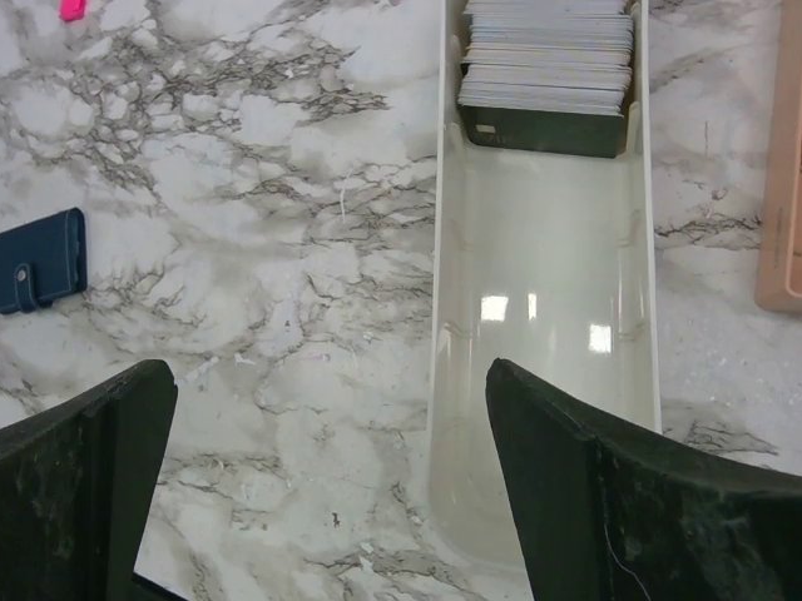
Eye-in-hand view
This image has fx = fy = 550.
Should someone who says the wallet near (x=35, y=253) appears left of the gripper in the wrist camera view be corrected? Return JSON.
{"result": "no"}

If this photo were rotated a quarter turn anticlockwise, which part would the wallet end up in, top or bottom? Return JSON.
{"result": "bottom"}

